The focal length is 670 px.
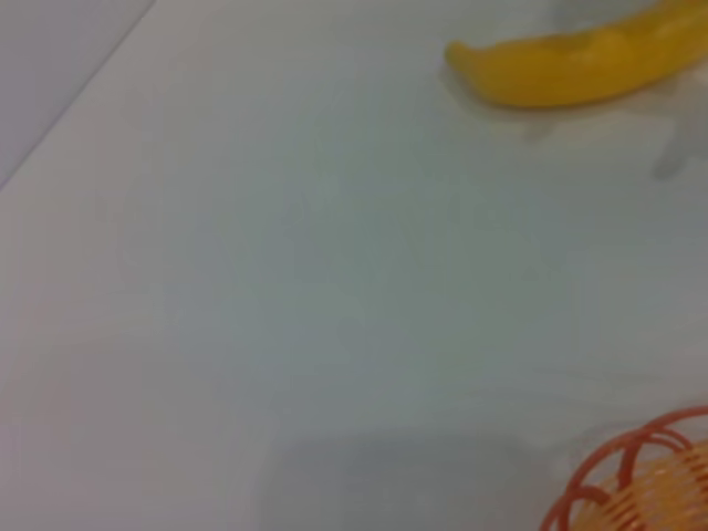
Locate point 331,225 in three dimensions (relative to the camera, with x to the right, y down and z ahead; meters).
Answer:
(-0.008, -0.023, 0.349)

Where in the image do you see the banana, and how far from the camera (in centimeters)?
(574, 64), 35.2 centimeters

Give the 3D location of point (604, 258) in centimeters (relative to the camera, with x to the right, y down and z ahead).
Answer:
(11.5, -0.5, 30.2)

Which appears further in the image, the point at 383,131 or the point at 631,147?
the point at 383,131

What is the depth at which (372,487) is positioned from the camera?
254 mm

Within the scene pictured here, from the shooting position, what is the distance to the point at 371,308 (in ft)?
1.01

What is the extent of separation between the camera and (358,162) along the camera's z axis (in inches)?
14.82

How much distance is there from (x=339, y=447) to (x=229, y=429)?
0.158 ft

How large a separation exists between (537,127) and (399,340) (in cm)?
15.2

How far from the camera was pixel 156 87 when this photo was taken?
465mm

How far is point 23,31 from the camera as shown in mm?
402

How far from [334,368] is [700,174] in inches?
7.78

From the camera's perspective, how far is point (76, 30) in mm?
444

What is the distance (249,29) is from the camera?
0.49m

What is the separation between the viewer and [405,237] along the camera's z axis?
13.11 inches

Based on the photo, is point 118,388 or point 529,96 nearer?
point 118,388

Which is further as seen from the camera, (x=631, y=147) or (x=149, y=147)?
(x=149, y=147)

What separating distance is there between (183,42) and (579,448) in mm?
399
